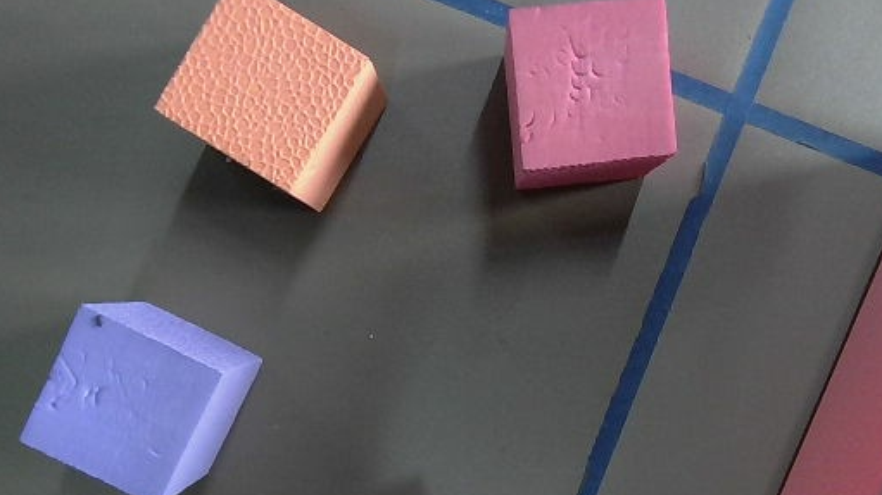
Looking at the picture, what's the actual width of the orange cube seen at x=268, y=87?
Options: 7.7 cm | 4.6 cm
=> 7.7 cm
